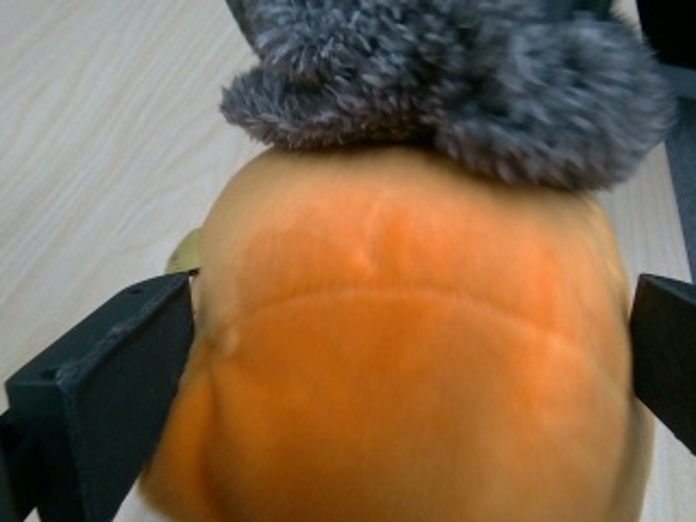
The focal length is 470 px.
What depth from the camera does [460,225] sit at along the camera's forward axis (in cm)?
7.7

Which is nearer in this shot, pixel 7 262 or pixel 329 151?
pixel 329 151

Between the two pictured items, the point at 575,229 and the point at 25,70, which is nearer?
the point at 575,229

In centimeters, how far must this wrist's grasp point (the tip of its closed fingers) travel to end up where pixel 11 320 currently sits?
18.4

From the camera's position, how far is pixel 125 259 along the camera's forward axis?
0.724 ft

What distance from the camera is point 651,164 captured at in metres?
0.241

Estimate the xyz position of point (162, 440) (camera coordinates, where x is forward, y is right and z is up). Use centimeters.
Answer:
(8.2, -3.2, -3.1)

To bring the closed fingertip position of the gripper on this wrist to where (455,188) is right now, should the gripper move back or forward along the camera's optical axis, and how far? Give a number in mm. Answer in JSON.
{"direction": "back", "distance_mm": 30}

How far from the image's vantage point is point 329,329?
0.076 metres

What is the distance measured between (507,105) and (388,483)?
6.2 cm

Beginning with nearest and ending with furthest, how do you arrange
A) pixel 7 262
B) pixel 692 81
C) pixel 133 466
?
pixel 133 466, pixel 7 262, pixel 692 81

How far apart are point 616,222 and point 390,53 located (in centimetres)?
18.5

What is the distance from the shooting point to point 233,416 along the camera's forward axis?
0.078 m

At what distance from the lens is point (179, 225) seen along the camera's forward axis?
23.2cm

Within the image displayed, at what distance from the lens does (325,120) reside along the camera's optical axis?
8.6 cm

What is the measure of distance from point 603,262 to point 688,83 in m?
1.483

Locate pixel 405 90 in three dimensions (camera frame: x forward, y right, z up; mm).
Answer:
(80, 10, 29)

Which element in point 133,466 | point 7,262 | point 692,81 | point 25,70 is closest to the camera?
point 133,466

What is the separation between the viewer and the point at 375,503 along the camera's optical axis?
6.9 cm

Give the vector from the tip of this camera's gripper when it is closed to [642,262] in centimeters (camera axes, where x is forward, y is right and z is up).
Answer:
(9.4, 11.7, 0.2)

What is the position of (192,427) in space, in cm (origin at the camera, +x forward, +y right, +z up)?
(8.1, -2.6, -2.8)

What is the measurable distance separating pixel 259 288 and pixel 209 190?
176 millimetres

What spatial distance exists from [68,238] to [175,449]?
188mm

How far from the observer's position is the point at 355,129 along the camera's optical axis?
0.086m

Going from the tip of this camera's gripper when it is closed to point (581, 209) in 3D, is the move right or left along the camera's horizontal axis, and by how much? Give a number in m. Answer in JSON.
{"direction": "right", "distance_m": 0.031}

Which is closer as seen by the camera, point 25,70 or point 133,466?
point 133,466
